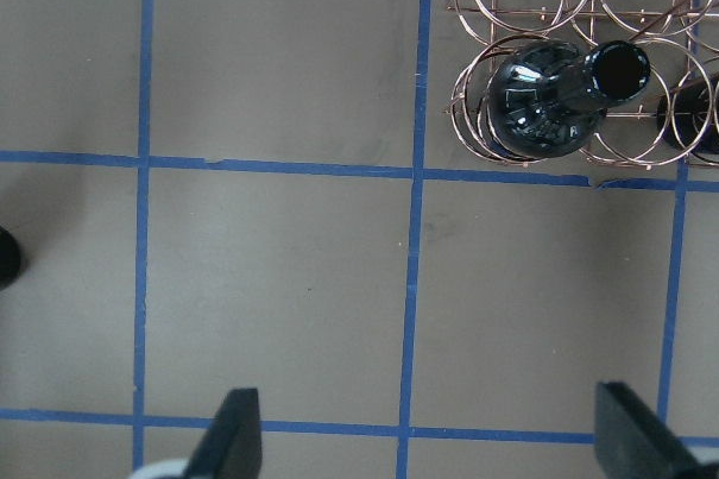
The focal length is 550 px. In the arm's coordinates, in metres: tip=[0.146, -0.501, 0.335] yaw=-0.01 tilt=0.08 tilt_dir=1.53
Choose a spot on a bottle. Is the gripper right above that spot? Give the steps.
Bottle: pixel (550, 93)
Going straight down, the gripper lands at: (397, 253)
Gap right in the image ≈ 0.079 m
Gap up in the image ≈ 0.109 m
Image right, in the arm's axes = (cos(yaw), sin(yaw)) = (cos(-0.01), sin(-0.01)) = (1.000, -0.010)
Image up, in the arm's axes = (-sin(yaw), cos(yaw)) = (0.010, 1.000)
Move = gap right * image right + gap up * image up = 0.079 * (1.000, -0.010) + 0.109 * (0.010, 1.000) = (0.080, 0.108) m
New position = tip + move = (0.146, -0.501) + (0.080, 0.108) = (0.226, -0.393) m
Distance to move = sqrt(0.080^2 + 0.108^2) = 0.134 m
Lined up (within 0.02 m)? 0.134 >= 0.02, so no
